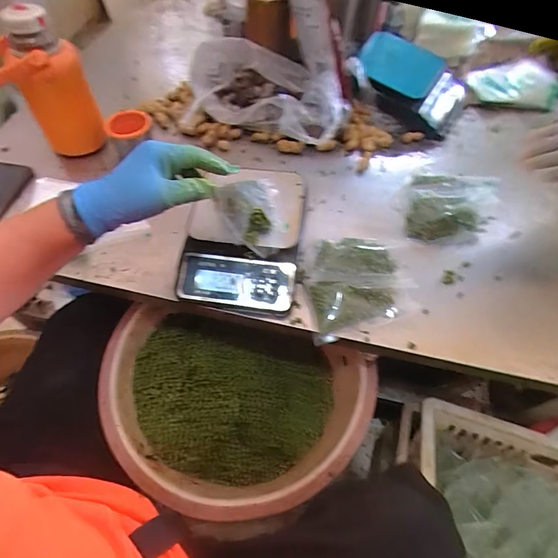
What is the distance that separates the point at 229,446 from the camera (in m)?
0.558

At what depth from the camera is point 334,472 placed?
0.456 m

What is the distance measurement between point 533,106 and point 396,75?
0.286 m

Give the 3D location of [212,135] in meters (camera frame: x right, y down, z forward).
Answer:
(-0.125, -0.269, 0.713)

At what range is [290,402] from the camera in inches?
24.46

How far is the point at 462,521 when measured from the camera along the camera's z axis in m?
0.493

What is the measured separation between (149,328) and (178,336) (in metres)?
0.047

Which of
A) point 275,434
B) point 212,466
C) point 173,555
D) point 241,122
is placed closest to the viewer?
point 173,555

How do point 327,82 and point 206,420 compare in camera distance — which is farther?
point 327,82

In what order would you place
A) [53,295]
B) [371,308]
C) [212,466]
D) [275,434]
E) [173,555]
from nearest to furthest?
[173,555] → [371,308] → [212,466] → [275,434] → [53,295]

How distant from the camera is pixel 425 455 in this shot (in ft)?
1.714

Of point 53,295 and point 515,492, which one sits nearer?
point 515,492

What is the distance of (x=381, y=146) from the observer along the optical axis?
2.225ft

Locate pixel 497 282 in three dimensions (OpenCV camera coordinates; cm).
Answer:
(29.9, 0.5, 52.0)

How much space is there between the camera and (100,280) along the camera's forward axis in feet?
1.660

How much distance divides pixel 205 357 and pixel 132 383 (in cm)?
11.0

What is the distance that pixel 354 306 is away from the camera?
463 mm

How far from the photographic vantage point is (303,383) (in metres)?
0.642

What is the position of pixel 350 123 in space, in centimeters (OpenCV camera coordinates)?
(12.8, -28.0, 68.2)

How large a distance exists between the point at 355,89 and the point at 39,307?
743 millimetres

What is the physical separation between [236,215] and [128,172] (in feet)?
0.441

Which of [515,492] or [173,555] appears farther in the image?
[515,492]

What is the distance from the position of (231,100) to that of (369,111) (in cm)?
25.6
